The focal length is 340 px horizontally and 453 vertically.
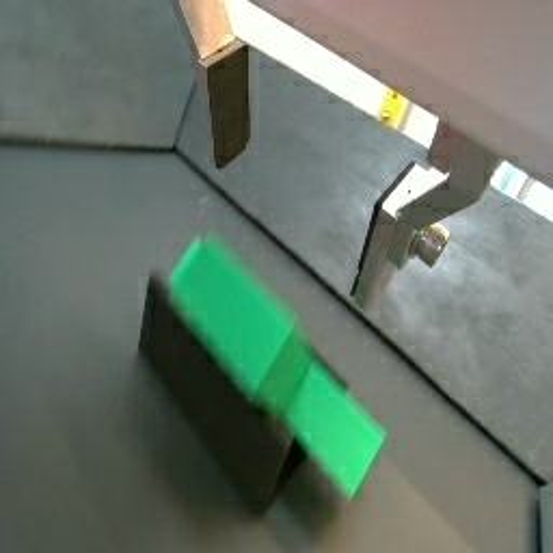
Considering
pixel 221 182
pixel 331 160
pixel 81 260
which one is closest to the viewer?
pixel 81 260

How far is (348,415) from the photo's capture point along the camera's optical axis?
0.186m

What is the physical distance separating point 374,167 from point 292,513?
34.8 centimetres

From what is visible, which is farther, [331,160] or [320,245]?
[331,160]

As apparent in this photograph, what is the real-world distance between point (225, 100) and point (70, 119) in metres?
0.363

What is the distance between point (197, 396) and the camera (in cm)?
20.5

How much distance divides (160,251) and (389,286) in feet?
0.830

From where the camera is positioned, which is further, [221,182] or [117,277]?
[221,182]

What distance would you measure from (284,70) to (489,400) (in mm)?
441

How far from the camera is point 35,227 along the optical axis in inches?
11.36

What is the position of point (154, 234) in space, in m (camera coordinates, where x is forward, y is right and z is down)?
(0.352, -0.120, -0.035)

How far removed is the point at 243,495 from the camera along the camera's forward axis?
192mm

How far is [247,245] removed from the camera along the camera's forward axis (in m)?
0.413

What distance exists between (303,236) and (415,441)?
0.224 meters

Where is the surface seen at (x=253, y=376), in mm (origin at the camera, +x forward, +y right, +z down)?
(150, -7, 33)

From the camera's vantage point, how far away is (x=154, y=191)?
1.380ft

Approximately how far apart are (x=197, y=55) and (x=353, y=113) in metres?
0.390

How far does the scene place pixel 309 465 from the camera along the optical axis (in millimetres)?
227

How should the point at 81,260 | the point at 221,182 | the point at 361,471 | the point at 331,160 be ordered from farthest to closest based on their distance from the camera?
the point at 221,182, the point at 331,160, the point at 81,260, the point at 361,471

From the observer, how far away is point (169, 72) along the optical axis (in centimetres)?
53.5

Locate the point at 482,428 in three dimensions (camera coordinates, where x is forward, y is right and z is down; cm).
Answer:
(32.5, 20.7, 10.9)

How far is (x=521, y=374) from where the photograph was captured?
0.331 m
